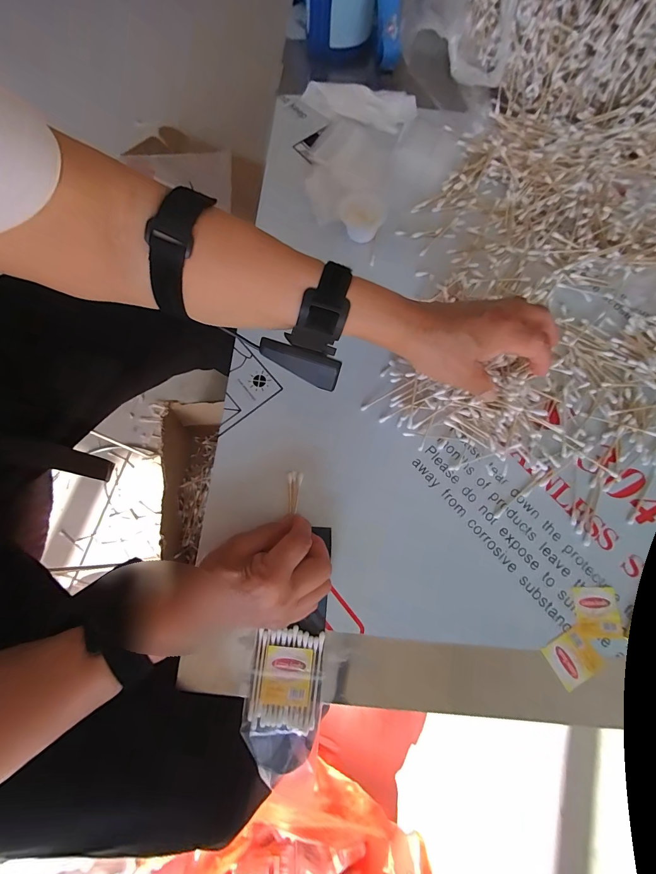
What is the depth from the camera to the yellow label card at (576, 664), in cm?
32.4
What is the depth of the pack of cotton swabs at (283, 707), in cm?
30.5
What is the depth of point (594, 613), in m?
0.33
